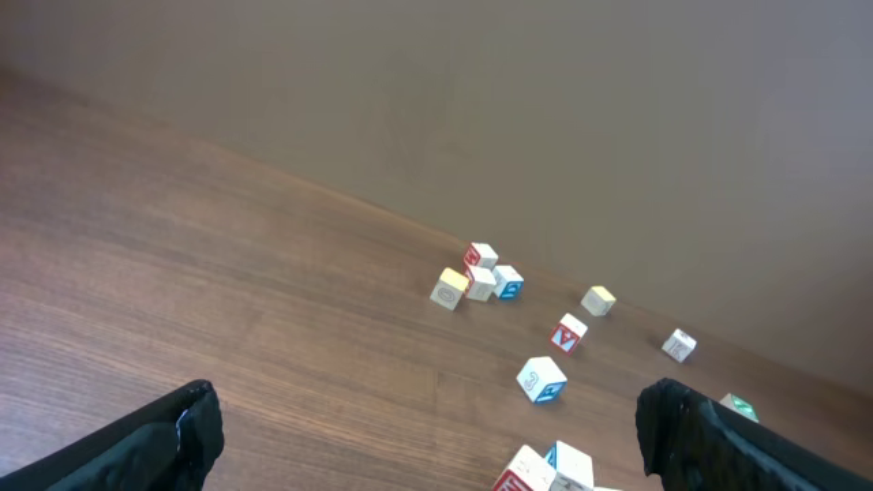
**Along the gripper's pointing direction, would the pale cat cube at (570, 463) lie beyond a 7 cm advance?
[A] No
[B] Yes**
[B] Yes

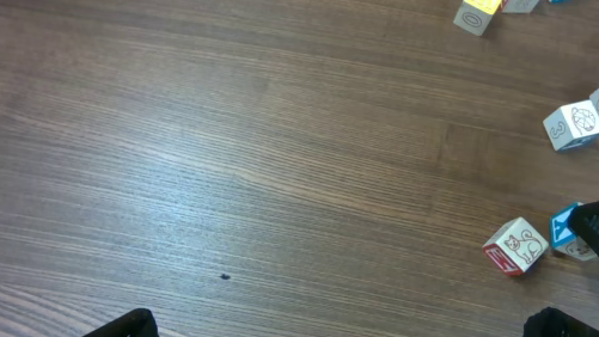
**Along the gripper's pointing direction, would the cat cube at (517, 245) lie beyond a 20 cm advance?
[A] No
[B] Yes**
[A] No

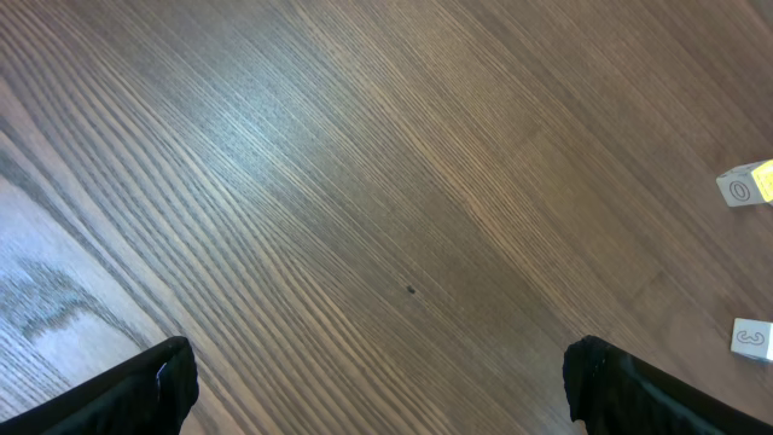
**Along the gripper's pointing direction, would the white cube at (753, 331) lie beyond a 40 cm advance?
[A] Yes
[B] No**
[B] No

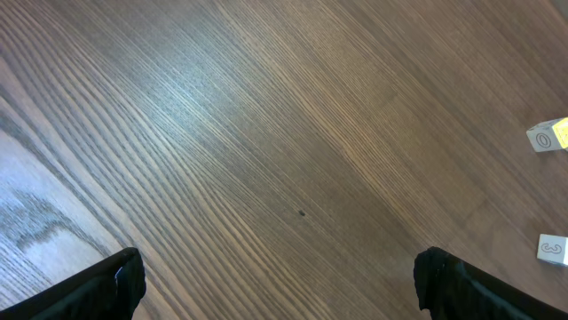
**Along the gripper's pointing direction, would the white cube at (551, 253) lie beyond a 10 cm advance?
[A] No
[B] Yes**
[B] Yes

